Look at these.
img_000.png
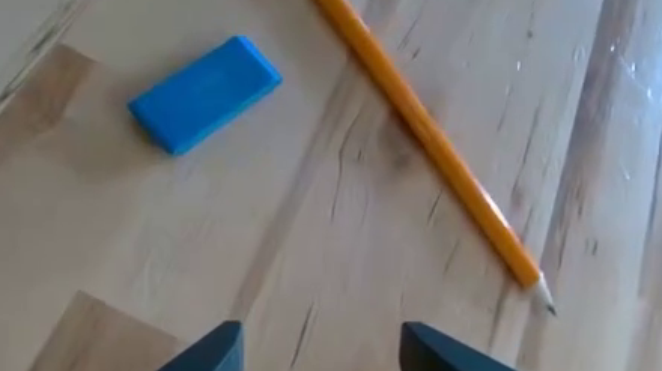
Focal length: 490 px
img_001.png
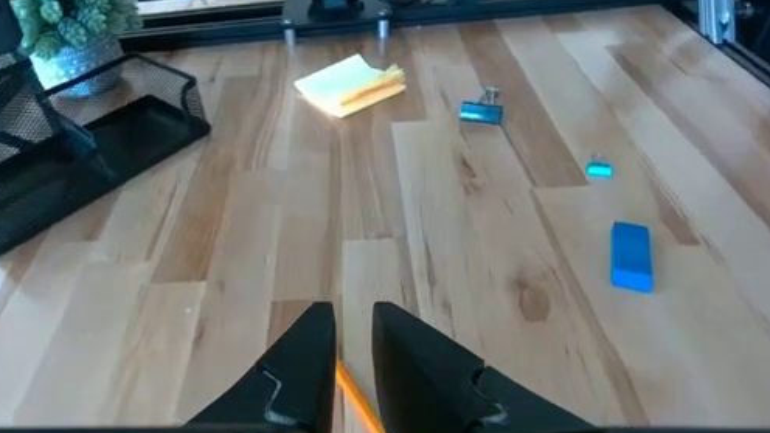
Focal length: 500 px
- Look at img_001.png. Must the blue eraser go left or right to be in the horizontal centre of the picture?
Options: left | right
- left
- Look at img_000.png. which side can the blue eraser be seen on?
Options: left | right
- left
